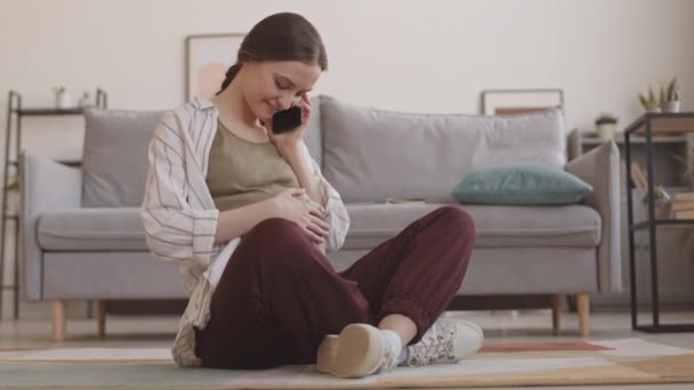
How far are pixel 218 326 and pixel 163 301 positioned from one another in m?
2.01

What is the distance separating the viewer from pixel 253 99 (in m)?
1.54

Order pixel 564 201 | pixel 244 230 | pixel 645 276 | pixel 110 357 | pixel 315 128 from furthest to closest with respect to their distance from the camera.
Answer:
pixel 645 276 → pixel 315 128 → pixel 564 201 → pixel 110 357 → pixel 244 230

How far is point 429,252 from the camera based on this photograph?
1489 mm

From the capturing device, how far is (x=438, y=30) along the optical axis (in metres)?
5.33

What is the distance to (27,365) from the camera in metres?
1.85

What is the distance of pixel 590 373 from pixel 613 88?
13.5 ft

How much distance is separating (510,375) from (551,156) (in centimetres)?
220

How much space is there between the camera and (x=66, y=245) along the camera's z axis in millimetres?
2926

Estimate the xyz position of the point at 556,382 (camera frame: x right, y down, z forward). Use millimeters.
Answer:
(324, 290, 1358)

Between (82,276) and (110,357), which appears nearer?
(110,357)

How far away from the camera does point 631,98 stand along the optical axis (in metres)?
5.25

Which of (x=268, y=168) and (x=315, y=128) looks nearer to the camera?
(x=268, y=168)

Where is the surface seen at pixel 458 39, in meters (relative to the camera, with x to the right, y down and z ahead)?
(0.67, -0.94, 5.32)

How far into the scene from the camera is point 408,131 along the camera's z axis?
139 inches

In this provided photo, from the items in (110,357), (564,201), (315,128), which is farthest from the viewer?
(315,128)

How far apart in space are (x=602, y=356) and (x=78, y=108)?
13.0 ft

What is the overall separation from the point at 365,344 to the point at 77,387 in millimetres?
457

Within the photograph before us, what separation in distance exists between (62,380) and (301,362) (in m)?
0.42

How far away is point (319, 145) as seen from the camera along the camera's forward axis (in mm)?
3596

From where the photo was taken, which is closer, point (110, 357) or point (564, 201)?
point (110, 357)

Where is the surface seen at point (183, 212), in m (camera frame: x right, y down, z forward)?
(-0.27, 0.03, 1.43)

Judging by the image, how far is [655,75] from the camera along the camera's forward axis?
527 centimetres
